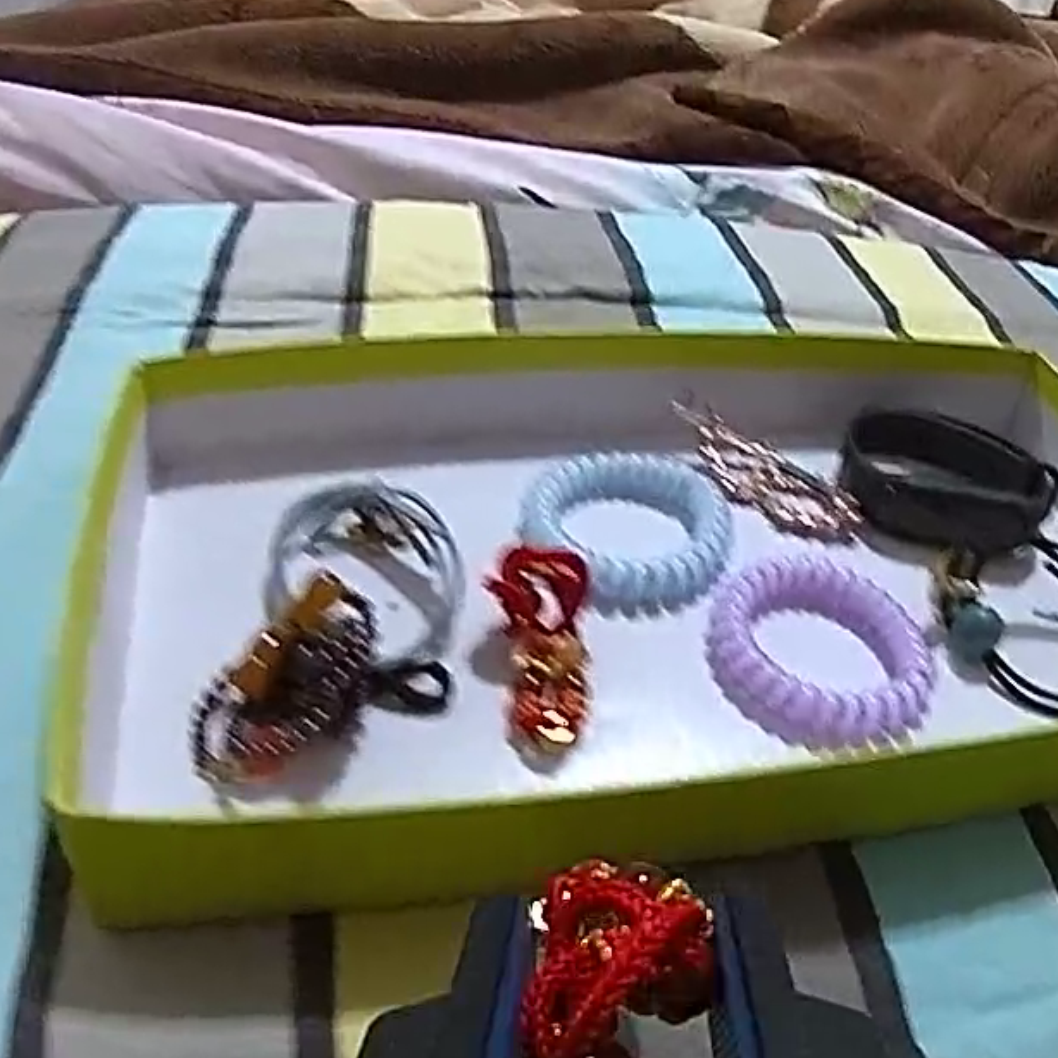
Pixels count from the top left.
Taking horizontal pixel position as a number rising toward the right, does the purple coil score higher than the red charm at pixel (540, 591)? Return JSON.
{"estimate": "yes"}
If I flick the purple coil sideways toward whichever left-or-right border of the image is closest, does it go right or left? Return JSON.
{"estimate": "right"}
